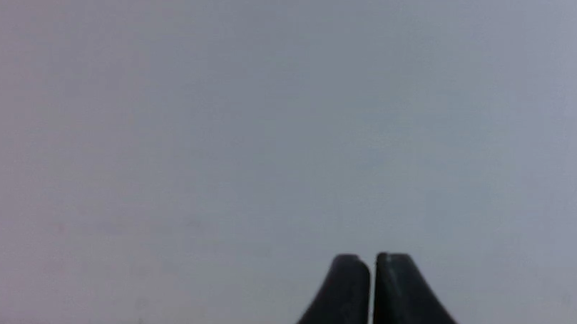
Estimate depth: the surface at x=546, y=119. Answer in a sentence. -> The surface at x=546, y=119 has a depth from the camera of 54.5cm.
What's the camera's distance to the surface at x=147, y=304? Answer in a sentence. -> In camera coordinates, the surface at x=147, y=304 has a depth of 59.1cm.
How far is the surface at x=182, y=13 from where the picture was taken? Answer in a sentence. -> From the look of it, the surface at x=182, y=13 is 52.7cm from the camera.
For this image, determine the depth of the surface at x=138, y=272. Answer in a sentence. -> Relative to the camera, the surface at x=138, y=272 sits at a depth of 58.3cm.
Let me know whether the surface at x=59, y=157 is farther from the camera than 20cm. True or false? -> true
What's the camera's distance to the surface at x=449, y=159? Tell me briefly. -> The surface at x=449, y=159 appears at a camera distance of 55.3cm.
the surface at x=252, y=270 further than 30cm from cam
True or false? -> true
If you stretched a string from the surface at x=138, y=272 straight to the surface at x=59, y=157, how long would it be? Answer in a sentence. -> From the surface at x=138, y=272 to the surface at x=59, y=157 it is 11.9cm.
